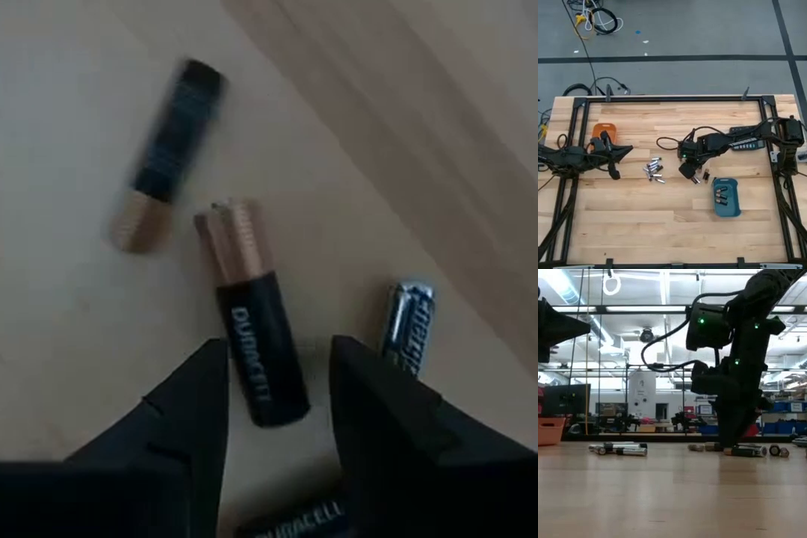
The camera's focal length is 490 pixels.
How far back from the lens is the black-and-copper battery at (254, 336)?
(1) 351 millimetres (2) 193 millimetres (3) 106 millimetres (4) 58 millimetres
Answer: (3)
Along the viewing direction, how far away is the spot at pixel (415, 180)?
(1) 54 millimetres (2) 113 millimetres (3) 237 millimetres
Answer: (2)
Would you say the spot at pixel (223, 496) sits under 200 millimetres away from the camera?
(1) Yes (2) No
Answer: (1)
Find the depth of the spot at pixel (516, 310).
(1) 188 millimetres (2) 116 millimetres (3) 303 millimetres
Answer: (2)
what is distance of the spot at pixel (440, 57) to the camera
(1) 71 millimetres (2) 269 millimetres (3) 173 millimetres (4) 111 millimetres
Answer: (4)
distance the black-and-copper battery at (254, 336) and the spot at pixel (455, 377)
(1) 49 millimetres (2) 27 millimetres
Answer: (1)
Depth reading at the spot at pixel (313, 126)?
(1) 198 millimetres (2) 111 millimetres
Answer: (2)
